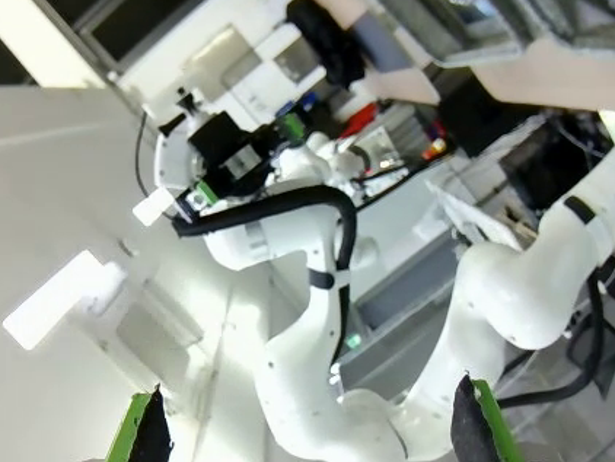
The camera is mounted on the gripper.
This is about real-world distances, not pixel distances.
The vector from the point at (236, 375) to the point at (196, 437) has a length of 0.94m.
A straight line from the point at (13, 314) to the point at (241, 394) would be 1.73m long.
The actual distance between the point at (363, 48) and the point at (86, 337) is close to 1.82m.
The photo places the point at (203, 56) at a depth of 5.53m.
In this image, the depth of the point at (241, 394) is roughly 3.37m.
